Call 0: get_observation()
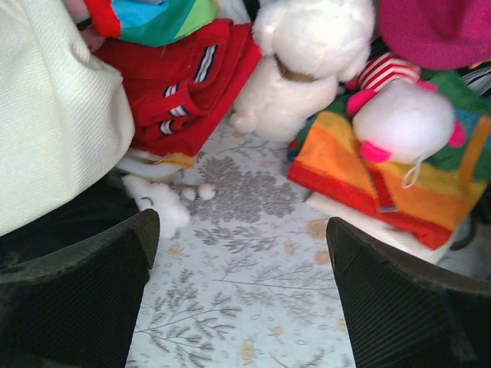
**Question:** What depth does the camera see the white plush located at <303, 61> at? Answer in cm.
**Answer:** 33.4

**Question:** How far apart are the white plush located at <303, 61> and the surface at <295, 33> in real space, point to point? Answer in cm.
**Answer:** 3.2

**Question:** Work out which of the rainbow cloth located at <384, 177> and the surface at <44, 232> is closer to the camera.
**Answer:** surface at <44, 232>

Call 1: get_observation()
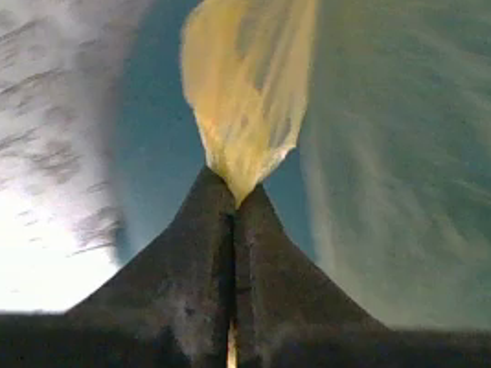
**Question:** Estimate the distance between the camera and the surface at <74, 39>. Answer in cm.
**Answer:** 29.3

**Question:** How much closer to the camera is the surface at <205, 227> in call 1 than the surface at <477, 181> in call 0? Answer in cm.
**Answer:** 29.4

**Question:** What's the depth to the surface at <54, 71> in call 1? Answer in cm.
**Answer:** 28.8

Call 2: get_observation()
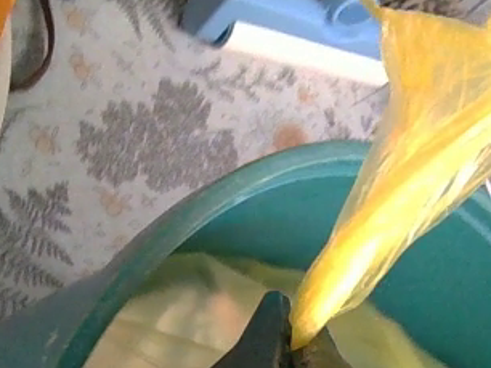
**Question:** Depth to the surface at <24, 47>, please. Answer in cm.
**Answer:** 42.8

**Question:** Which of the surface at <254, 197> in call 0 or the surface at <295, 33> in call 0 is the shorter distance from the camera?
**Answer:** surface at <295, 33> in call 0

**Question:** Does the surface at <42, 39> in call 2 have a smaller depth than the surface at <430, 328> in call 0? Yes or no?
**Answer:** no

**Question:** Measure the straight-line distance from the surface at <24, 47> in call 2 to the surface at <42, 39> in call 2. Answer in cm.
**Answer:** 1.4

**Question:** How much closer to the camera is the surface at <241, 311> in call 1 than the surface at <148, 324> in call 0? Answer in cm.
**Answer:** 22.8

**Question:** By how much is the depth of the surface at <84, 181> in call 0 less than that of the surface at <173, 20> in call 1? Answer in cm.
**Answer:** 5.3

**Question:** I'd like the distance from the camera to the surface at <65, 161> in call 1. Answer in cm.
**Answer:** 29.3

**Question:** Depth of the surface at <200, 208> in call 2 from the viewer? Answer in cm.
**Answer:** 16.4

